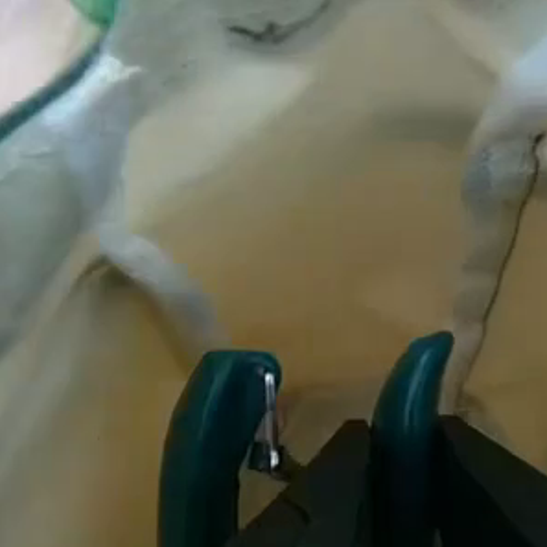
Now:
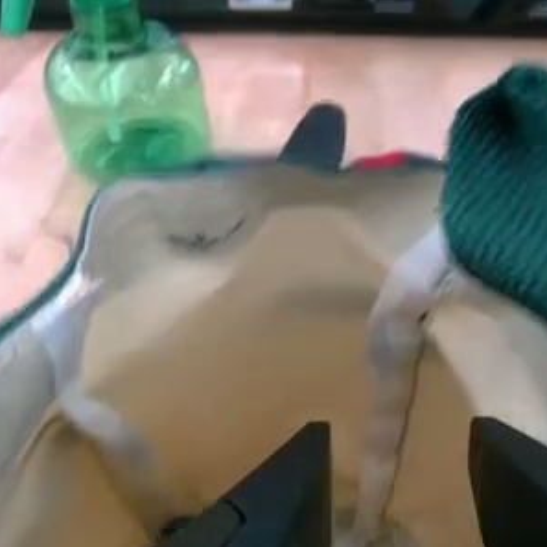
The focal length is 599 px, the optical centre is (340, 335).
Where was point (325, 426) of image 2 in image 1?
on the gripper
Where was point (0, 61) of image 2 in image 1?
out of view
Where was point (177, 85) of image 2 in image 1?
out of view
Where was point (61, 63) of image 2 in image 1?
out of view
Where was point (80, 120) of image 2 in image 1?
out of view
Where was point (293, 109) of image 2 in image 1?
out of view
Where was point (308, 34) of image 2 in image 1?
out of view
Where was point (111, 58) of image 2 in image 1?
out of view
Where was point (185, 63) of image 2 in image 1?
out of view
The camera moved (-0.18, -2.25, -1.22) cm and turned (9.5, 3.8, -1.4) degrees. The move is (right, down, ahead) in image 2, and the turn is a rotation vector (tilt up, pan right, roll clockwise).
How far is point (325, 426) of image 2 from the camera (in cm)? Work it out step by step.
In image 1: it moves with the camera, so can't triangulate
Estimated depth: about 10.1 cm
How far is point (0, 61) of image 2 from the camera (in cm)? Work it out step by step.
In image 1: out of view, so can't triangulate
Estimated depth: about 44.5 cm
